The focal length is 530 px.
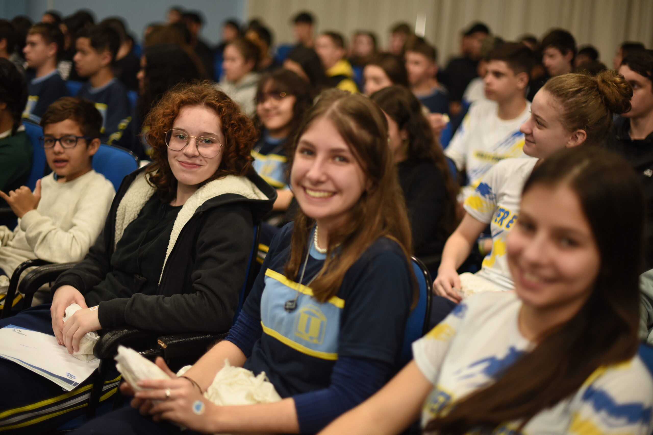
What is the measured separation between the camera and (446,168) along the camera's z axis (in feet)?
8.37

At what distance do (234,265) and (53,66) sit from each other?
11.4 ft

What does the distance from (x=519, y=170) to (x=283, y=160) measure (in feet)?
5.18

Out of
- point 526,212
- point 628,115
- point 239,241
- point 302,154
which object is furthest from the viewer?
point 628,115

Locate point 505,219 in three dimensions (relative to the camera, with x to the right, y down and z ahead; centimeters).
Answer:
(64, 1, 189)

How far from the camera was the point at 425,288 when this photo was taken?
1.29m

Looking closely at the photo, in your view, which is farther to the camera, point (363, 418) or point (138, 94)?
point (138, 94)

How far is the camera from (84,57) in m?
3.99

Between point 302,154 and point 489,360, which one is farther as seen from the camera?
point 302,154

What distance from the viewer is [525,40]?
482 centimetres

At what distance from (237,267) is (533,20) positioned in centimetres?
639

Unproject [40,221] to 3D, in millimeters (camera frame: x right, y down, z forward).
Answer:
(-1112, 14, 2074)

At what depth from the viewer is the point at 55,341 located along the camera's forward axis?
1.67 m

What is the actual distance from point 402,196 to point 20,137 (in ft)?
6.86

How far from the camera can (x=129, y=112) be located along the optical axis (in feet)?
12.6

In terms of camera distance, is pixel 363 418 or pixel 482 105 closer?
pixel 363 418

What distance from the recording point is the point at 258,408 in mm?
1130

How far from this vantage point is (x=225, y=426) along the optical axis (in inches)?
44.1

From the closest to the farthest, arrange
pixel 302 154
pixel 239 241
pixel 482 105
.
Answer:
pixel 302 154, pixel 239 241, pixel 482 105

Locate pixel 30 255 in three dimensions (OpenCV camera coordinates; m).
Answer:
(-1.23, 0.16, 2.21)

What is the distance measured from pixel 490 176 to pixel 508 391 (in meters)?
1.22

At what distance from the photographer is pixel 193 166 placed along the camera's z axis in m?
1.76

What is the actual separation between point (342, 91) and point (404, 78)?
9.21 ft
